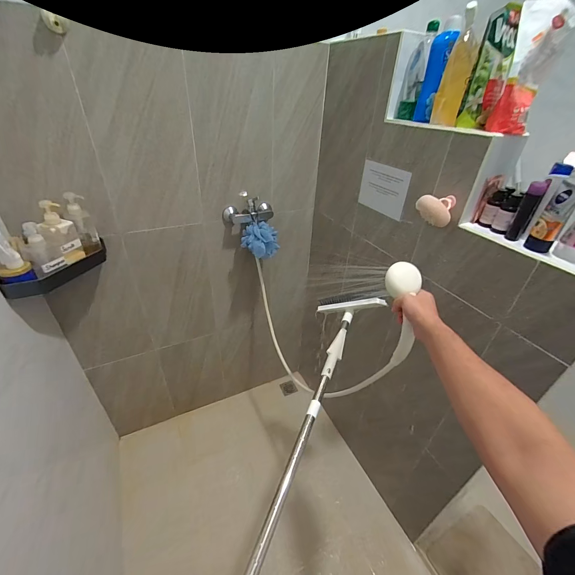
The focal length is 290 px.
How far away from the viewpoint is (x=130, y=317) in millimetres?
1195

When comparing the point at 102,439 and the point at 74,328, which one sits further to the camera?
the point at 102,439

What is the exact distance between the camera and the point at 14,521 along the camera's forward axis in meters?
0.603

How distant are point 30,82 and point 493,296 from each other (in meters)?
1.261

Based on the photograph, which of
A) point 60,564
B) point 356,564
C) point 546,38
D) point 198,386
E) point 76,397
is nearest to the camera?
point 546,38

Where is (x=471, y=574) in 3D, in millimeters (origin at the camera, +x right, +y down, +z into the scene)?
(658, 1023, 1030)

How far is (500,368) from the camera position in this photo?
0.742 m

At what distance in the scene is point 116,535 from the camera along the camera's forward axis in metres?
1.103

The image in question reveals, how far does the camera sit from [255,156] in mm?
1093

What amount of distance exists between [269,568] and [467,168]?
1.515 meters

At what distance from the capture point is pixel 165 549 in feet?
4.082

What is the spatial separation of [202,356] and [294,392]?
0.613 metres

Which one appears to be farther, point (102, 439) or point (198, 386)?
point (198, 386)

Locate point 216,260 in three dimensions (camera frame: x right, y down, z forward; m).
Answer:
(-0.305, -0.116, 1.245)

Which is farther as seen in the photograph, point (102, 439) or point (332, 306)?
point (102, 439)

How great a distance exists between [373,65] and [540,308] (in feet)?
2.607

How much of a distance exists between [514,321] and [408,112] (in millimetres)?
638

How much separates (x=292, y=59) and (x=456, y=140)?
62.4cm

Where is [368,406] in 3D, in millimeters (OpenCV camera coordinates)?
(359, 527, 1273)

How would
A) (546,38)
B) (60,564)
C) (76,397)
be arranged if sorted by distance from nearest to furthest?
(546,38) → (60,564) → (76,397)

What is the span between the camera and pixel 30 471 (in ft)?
2.224

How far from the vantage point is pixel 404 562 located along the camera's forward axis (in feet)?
3.741

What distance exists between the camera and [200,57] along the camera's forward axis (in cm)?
84.9
